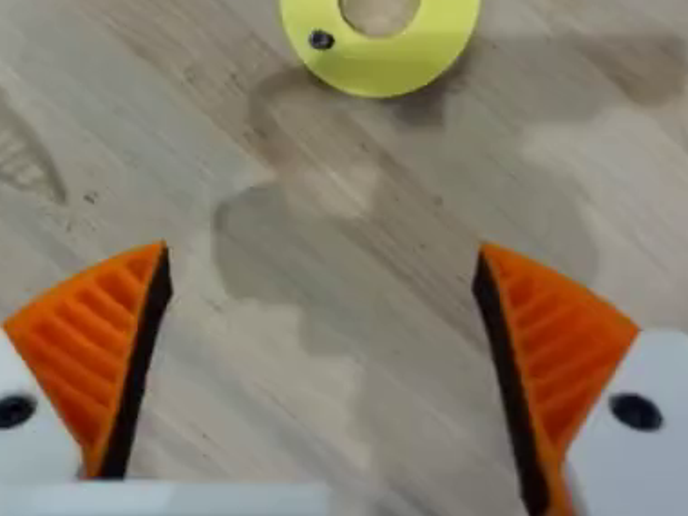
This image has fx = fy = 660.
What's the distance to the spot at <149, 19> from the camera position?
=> 31 centimeters
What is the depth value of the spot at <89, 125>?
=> 33 centimeters
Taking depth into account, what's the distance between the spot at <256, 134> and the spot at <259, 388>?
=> 14 centimeters
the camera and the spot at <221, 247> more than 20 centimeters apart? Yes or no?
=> Yes
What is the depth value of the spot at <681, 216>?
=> 33 centimeters
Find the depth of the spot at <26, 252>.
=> 34 centimeters
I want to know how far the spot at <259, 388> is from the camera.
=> 36 centimeters
